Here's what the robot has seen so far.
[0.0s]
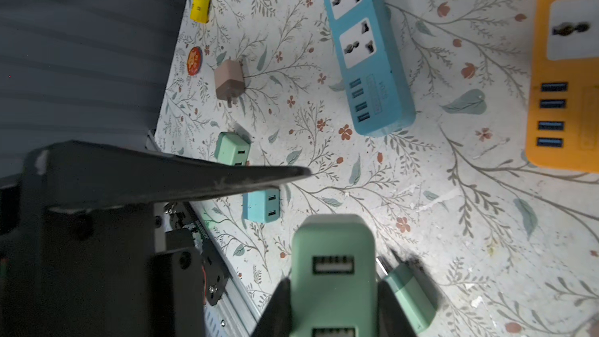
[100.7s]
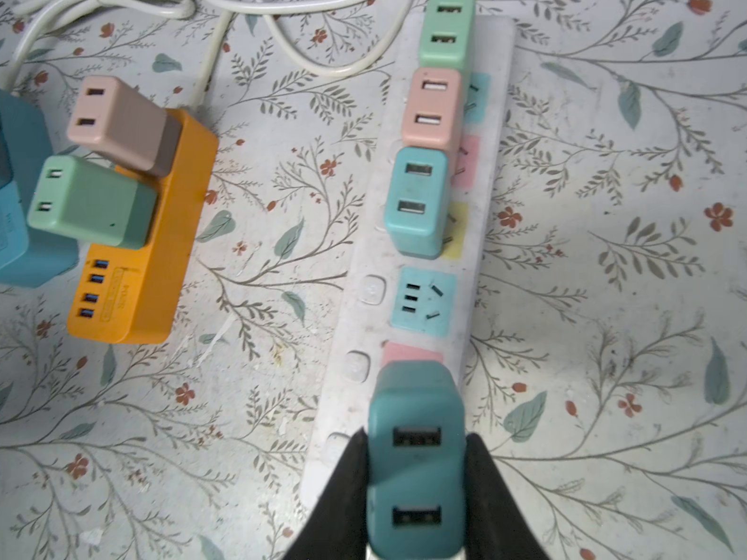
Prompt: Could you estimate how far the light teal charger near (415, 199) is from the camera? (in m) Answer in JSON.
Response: {"answer_m": 0.147}

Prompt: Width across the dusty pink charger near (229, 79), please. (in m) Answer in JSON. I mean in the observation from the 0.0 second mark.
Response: {"answer_m": 0.044}

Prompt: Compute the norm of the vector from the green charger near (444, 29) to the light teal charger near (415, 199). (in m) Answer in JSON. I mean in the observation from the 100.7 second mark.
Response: {"answer_m": 0.087}

